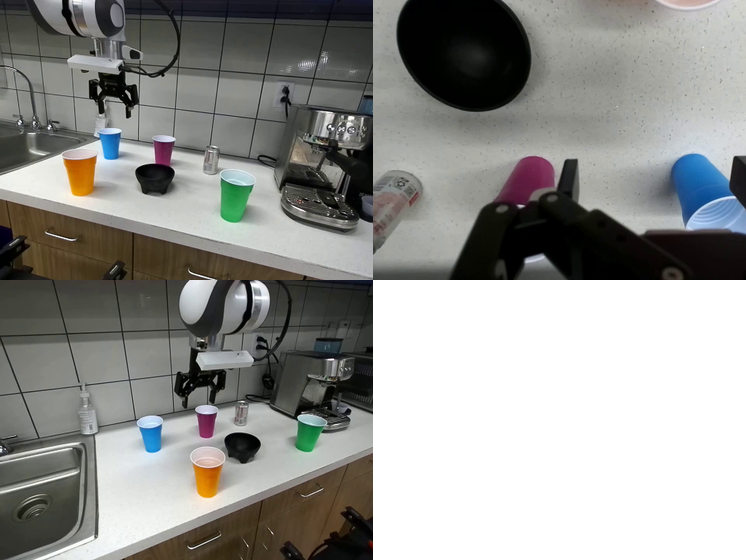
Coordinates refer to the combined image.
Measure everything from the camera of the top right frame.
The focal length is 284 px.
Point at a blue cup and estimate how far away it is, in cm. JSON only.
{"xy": [696, 183], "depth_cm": 35.0}
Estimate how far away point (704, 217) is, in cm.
38.2
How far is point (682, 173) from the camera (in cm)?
38.8
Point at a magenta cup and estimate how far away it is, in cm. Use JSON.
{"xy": [531, 175], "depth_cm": 35.7}
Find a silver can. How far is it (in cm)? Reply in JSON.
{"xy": [383, 205], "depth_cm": 35.3}
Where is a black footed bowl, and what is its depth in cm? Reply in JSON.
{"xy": [467, 54], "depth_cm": 32.0}
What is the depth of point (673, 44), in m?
0.336
